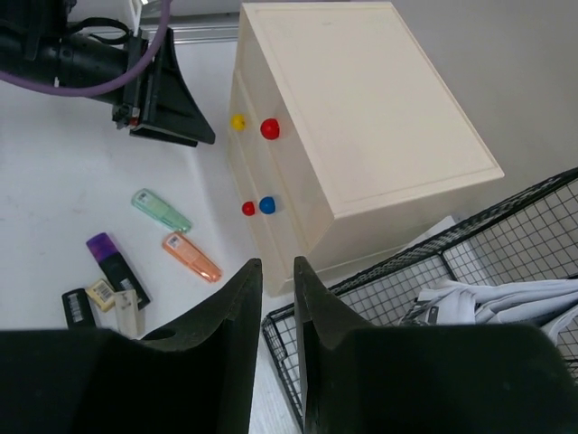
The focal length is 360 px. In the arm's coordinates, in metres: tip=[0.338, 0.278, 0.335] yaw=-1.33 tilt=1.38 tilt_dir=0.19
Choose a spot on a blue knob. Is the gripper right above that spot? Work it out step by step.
Blue knob: pixel (267, 202)
Going straight down, the gripper lands at: (219, 360)
Offset right in the image: about 0.028 m
Offset up in the image: about 0.137 m
Image right, in the arm's axes = (cos(yaw), sin(yaw)) = (cos(-1.33), sin(-1.33)) = (0.238, -0.971)
Image up, in the arm's axes = (-sin(yaw), cos(yaw)) = (0.971, 0.238)
Move = offset right * image right + offset up * image up = 0.028 * (0.238, -0.971) + 0.137 * (0.971, 0.238) = (0.140, 0.005) m
Goal = tip + move = (0.338, 0.278) + (0.140, 0.005) = (0.478, 0.283) m
Distance to move = sqrt(0.140^2 + 0.005^2) = 0.140 m
Lined up (within 0.02 m)? 0.140 >= 0.02, so no
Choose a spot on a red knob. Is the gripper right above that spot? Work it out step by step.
Red knob: pixel (269, 127)
Going straight down, the gripper lands at: (219, 360)
Offset right in the image: about 0.012 m
Offset up in the image: about 0.167 m
Image right, in the arm's axes = (cos(yaw), sin(yaw)) = (cos(-1.33), sin(-1.33)) = (0.238, -0.971)
Image up, in the arm's axes = (-sin(yaw), cos(yaw)) = (0.971, 0.238)
Move = offset right * image right + offset up * image up = 0.012 * (0.238, -0.971) + 0.167 * (0.971, 0.238) = (0.165, 0.028) m
Goal = tip + move = (0.338, 0.278) + (0.165, 0.028) = (0.503, 0.306) m
Distance to move = sqrt(0.165^2 + 0.028^2) = 0.167 m
Lined up (within 0.02 m)? 0.167 >= 0.02, so no
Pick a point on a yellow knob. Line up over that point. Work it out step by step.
Yellow knob: pixel (237, 121)
Going straight down, the gripper lands at: (219, 360)
Offset right in the image: about -0.010 m (measured in the arm's xy plane; from this camera angle, the point appears right of the landing spot)
Offset up in the image: about 0.238 m
Image right, in the arm's axes = (cos(yaw), sin(yaw)) = (cos(-1.33), sin(-1.33)) = (0.238, -0.971)
Image up, in the arm's axes = (-sin(yaw), cos(yaw)) = (0.971, 0.238)
Move = offset right * image right + offset up * image up = -0.010 * (0.238, -0.971) + 0.238 * (0.971, 0.238) = (0.229, 0.066) m
Goal = tip + move = (0.338, 0.278) + (0.229, 0.066) = (0.567, 0.344) m
Distance to move = sqrt(0.229^2 + 0.066^2) = 0.238 m
Lined up to begin with (within 0.02 m)? 0.238 >= 0.02, so no
